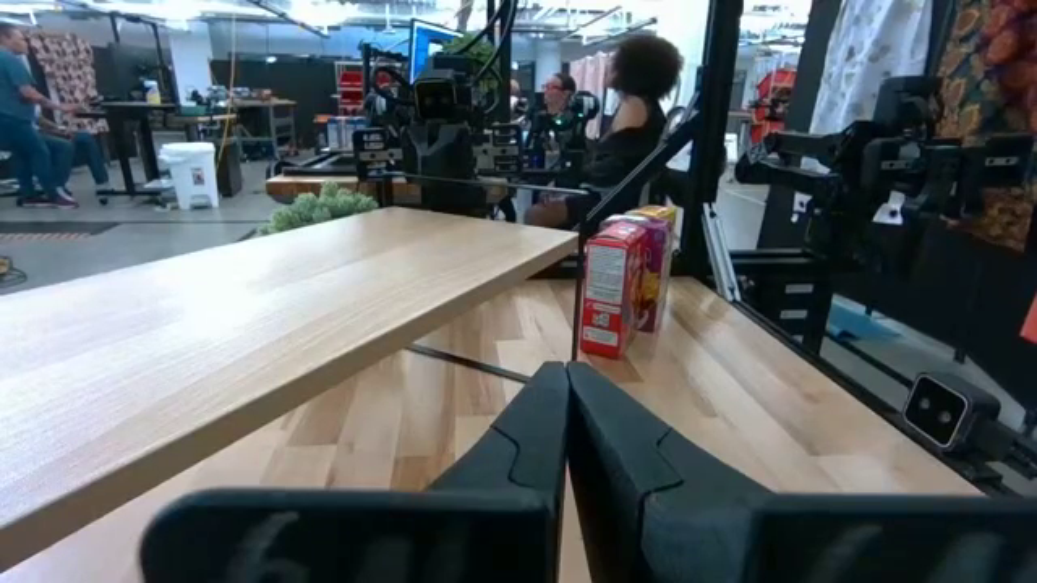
Let me know the length of the box near x=610, y=310.
=> 13.5 centimeters
distance camera the box near x=610, y=310
=> 52.5 centimeters
